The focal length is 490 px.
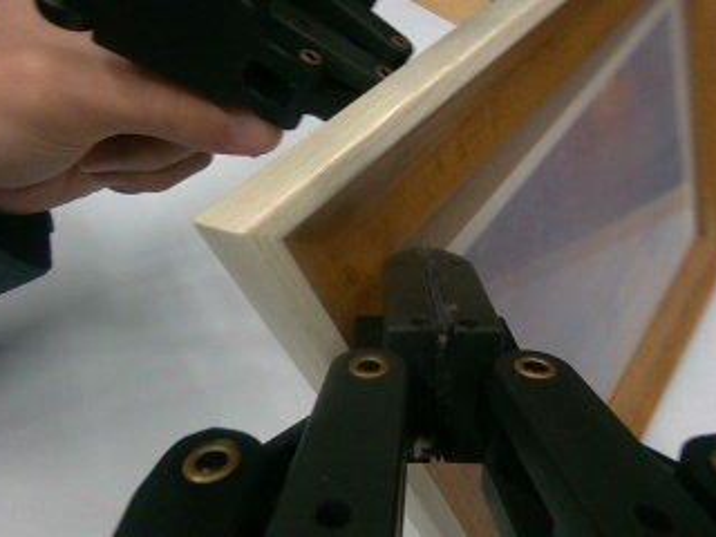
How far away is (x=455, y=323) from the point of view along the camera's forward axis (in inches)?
3.00

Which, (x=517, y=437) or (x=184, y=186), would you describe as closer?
(x=517, y=437)

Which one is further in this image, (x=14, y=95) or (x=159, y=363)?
(x=159, y=363)

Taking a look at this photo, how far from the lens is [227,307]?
0.298m

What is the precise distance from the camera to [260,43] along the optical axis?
11.5cm

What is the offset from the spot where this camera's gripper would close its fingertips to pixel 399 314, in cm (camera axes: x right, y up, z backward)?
(-0.6, -0.1, 3.2)

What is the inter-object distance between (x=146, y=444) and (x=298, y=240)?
0.212 metres

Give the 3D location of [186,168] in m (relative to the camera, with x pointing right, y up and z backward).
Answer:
(-0.064, 0.038, -0.185)

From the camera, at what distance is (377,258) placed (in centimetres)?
10.2

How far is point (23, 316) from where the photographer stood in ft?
1.009

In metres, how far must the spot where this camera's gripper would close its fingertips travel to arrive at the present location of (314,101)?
0.059

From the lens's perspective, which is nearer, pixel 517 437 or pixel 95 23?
pixel 517 437

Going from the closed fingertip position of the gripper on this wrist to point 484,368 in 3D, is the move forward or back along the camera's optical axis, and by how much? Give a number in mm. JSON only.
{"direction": "back", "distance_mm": 37}

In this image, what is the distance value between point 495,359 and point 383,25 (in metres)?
0.107

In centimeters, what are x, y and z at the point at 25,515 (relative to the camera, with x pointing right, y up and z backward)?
(-15.6, -11.7, -23.4)

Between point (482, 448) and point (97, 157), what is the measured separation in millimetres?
154

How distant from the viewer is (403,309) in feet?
0.266

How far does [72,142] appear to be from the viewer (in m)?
0.147

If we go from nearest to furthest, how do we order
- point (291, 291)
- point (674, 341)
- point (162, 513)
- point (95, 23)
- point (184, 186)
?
1. point (162, 513)
2. point (291, 291)
3. point (95, 23)
4. point (674, 341)
5. point (184, 186)

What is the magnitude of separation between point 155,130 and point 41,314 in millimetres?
227

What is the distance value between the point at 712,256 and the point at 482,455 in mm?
284

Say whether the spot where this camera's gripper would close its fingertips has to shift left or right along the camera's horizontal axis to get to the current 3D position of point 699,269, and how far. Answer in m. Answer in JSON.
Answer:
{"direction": "right", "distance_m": 0.187}

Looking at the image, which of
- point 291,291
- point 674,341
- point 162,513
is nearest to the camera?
point 162,513

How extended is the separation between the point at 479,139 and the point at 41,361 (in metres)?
0.282

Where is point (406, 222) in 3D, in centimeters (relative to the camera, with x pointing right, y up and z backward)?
(1.1, 1.0, -10.9)

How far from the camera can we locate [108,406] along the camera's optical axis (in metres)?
0.265

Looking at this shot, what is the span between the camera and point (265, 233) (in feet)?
0.269
